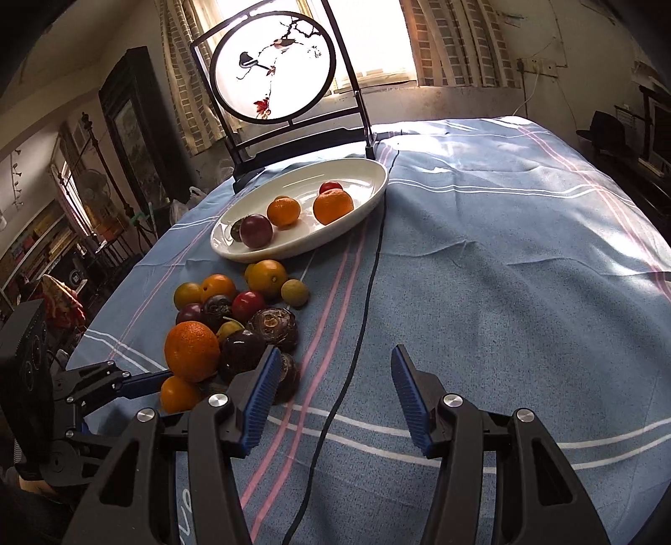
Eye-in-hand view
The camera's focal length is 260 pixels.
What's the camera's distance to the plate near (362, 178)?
35.4cm
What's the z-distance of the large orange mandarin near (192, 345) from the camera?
15.0cm
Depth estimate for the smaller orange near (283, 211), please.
30.7cm
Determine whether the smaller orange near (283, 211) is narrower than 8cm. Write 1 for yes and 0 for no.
1
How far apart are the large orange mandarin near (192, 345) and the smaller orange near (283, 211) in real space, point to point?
20.8cm
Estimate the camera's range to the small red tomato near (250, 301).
20.3cm
